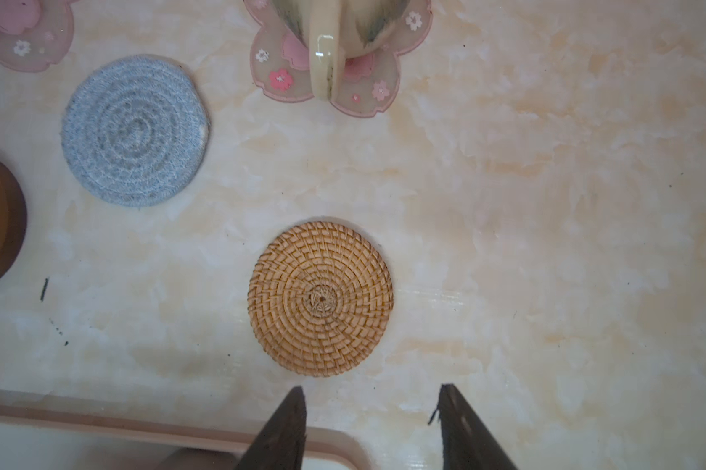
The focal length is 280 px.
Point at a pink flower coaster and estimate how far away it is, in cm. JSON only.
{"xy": [279, 55], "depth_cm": 22.7}
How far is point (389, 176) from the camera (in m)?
0.226
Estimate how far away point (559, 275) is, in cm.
22.8
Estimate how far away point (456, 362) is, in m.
0.219
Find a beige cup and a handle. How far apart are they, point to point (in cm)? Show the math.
Beige cup: at (341, 28), depth: about 15.5 cm
Handle: at (327, 55), depth: about 15.3 cm
Offset across the image: about 1.7 cm
Depth offset = 15.5 - 15.3 = 0.2 cm
Total distance = sqrt(offset across the image^2 + depth offset^2) = sqrt(1.7^2 + 0.2^2) = 1.7 cm
